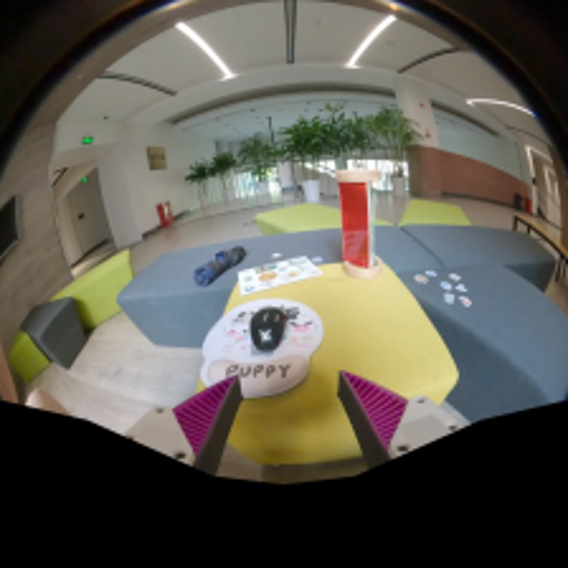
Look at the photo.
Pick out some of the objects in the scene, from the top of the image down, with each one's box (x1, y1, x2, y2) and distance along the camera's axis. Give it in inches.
green potted plant: [373, 109, 421, 195]; 121.8 in
green potted plant: [279, 117, 327, 203]; 128.8 in
green potted plant: [238, 134, 276, 193]; 216.3 in
framed wall picture: [147, 147, 167, 170]; 164.2 in
green potted plant: [210, 152, 238, 200]; 216.7 in
green potted plant: [185, 160, 210, 208]; 219.4 in
red display tower: [337, 170, 383, 279]; 17.5 in
green ottoman: [398, 198, 472, 226]; 46.9 in
green ottoman: [256, 203, 342, 236]; 50.4 in
red fire extinguisher: [157, 203, 172, 228]; 182.7 in
blue-gray ottoman: [117, 226, 441, 347]; 29.7 in
dark blue folded umbrella: [195, 246, 246, 287]; 30.2 in
white mouse pad: [200, 299, 325, 398]; 14.4 in
black computer mouse: [248, 307, 289, 350]; 13.8 in

